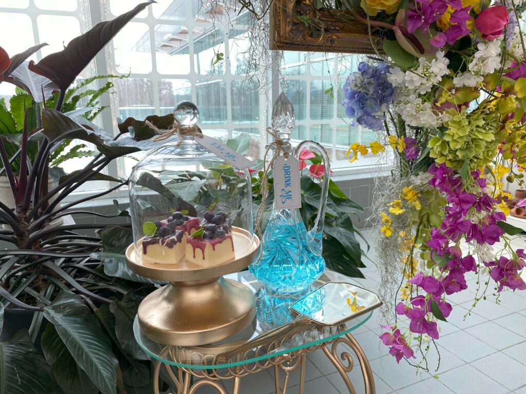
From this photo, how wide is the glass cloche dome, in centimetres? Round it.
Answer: Approximately 20 centimetres
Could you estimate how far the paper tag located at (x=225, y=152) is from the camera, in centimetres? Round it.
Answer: Approximately 77 centimetres
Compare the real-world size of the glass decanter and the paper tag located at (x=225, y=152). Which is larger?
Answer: The glass decanter
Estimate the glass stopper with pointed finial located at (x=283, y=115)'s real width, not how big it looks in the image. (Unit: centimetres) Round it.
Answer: Approximately 3 centimetres
